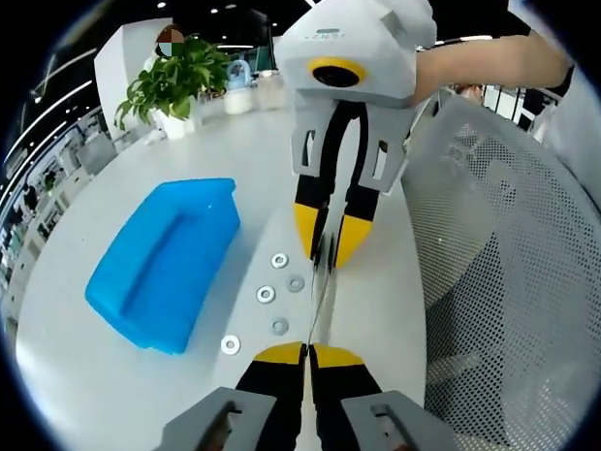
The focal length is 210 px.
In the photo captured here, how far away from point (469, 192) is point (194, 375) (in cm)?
32.0

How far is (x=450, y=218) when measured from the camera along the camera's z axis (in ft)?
0.60

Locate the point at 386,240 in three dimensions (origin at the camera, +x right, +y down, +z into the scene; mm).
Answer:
(88, 14, 197)

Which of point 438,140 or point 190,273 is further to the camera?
point 438,140

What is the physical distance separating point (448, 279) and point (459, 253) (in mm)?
29

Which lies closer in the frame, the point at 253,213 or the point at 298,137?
the point at 298,137

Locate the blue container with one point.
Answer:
(169,257)

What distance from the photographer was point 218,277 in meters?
0.18

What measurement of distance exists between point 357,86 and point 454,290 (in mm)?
185

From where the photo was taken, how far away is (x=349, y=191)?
0.459 ft

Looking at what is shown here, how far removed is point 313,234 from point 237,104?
2.148 feet

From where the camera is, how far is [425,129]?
24.8 centimetres

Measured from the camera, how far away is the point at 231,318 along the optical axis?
0.492ft

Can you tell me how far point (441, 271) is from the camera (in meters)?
0.17

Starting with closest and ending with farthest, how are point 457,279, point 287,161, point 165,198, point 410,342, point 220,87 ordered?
point 410,342 < point 457,279 < point 165,198 < point 287,161 < point 220,87

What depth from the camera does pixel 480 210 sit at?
150 millimetres

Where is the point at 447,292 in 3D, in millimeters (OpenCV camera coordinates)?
(139, 61, 150)

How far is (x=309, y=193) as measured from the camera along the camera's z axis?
153 mm
